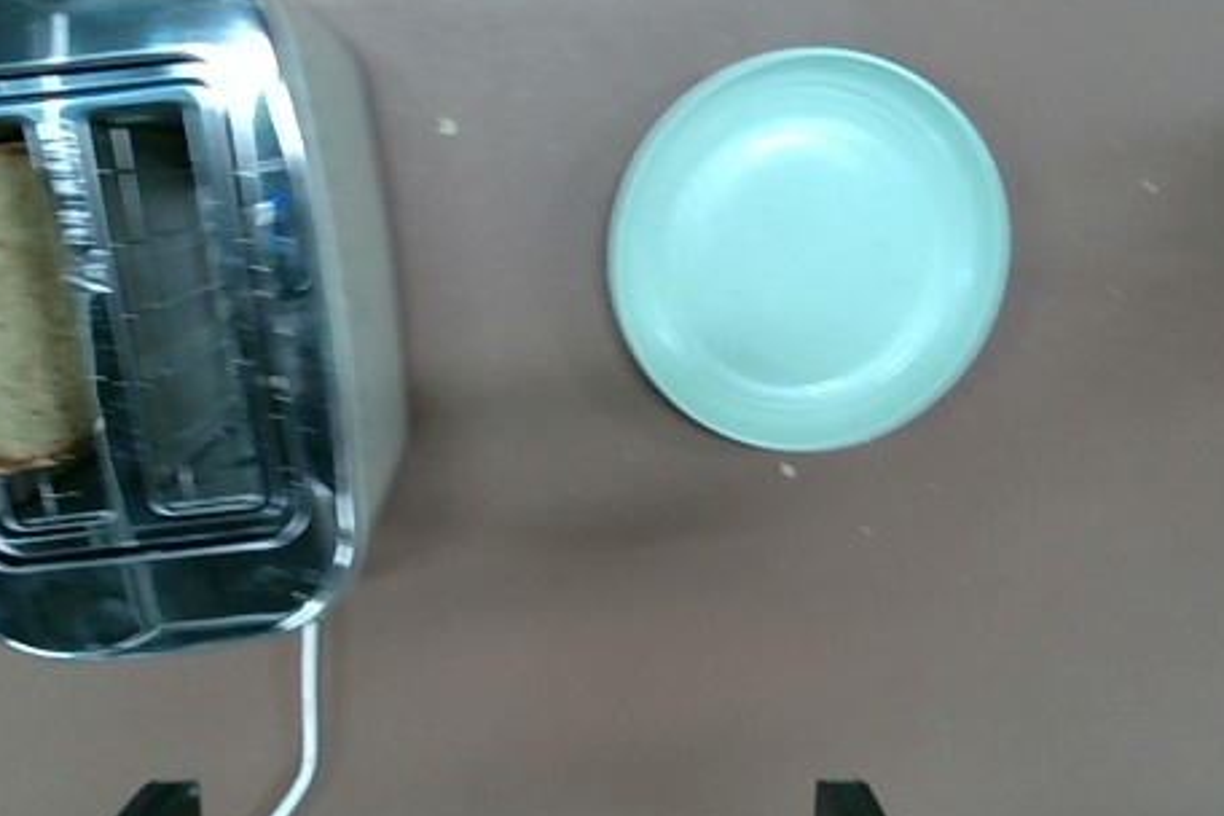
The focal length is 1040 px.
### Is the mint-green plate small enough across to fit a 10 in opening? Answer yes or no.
Yes.

